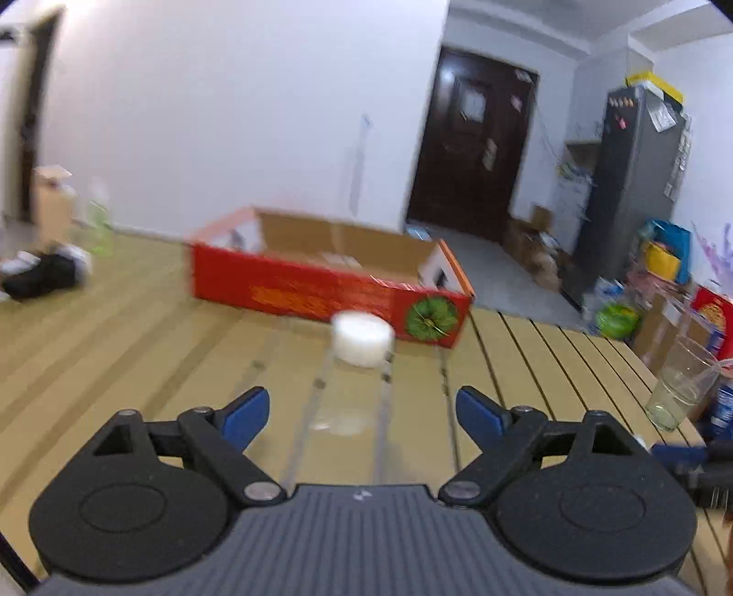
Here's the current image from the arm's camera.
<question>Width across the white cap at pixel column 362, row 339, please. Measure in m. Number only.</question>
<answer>0.064</answer>
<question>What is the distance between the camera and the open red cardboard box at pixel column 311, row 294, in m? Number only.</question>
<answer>0.378</answer>
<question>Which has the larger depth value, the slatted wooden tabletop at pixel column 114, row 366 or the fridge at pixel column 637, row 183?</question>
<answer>fridge</answer>
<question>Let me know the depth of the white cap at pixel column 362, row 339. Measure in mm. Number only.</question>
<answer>335</answer>
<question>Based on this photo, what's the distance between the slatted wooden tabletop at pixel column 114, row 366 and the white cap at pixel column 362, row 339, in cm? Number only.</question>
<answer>24.5</answer>
